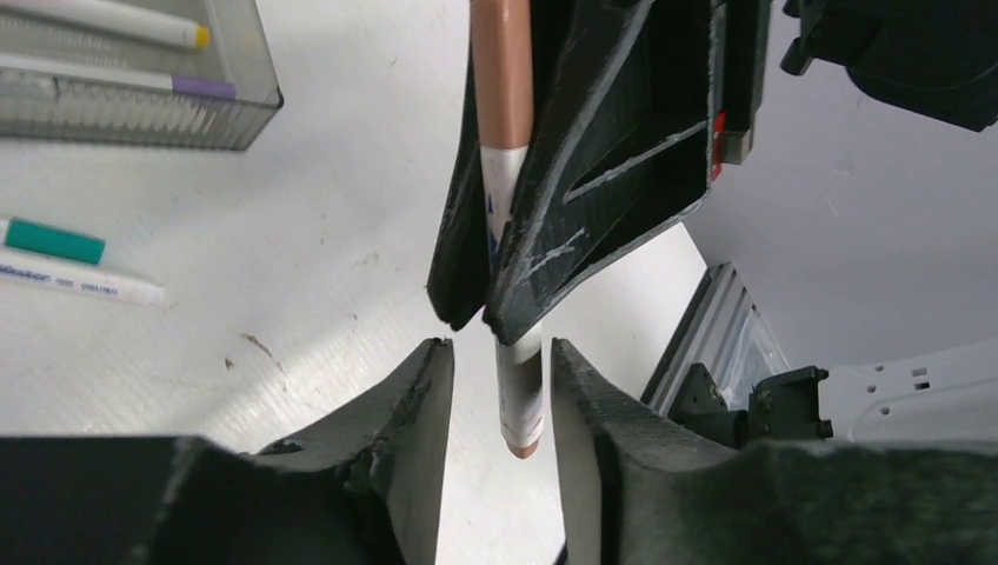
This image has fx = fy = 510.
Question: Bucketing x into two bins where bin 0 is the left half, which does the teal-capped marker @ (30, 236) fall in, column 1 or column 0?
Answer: Column 0.

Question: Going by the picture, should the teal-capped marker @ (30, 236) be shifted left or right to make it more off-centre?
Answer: Left.

